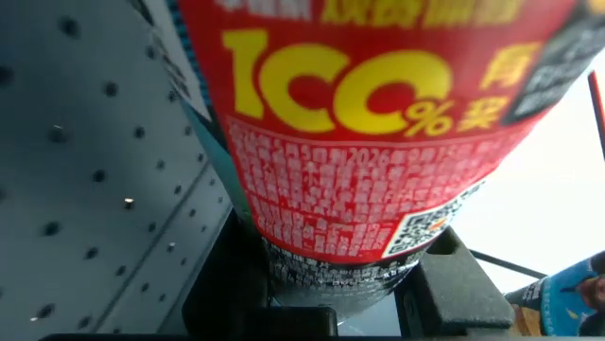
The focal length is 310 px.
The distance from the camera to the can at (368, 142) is 38 millimeters.
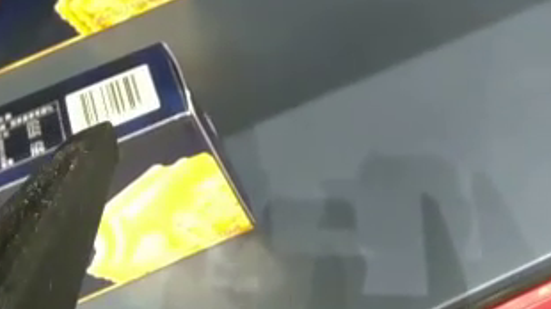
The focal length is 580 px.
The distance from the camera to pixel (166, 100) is 197 millimeters.
